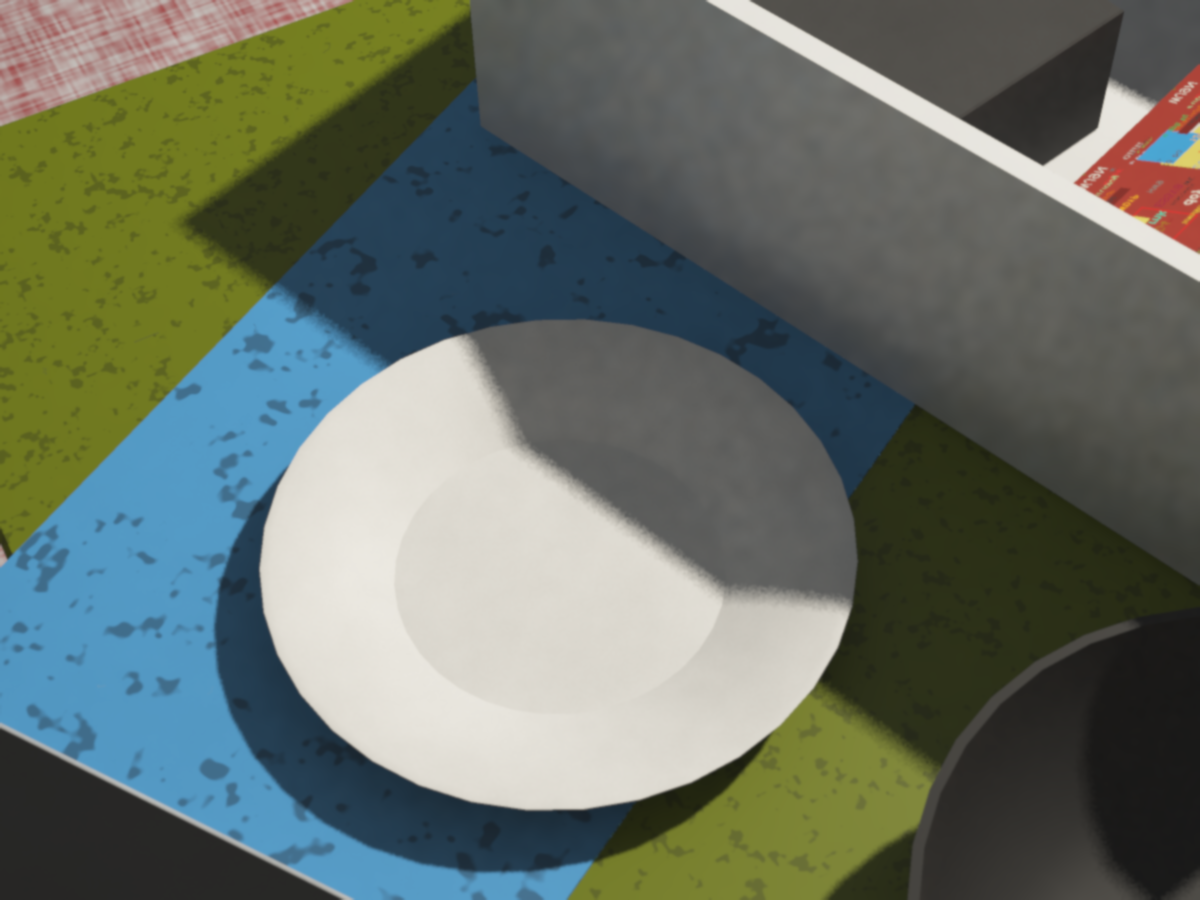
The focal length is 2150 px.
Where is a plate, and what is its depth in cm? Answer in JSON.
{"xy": [558, 564], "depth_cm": 67.3}
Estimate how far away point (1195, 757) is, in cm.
61.4
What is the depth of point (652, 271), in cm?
75.3
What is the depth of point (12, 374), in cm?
73.1
